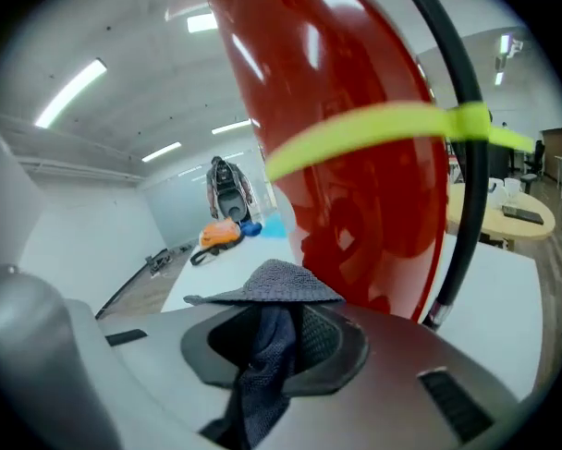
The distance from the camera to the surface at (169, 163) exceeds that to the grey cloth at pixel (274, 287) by 3.69 m.
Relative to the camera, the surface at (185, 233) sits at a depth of 4.29 m.
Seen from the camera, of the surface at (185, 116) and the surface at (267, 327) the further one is the surface at (185, 116).
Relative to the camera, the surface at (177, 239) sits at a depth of 4.22 m.
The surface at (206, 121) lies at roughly 3.55 m from the camera.
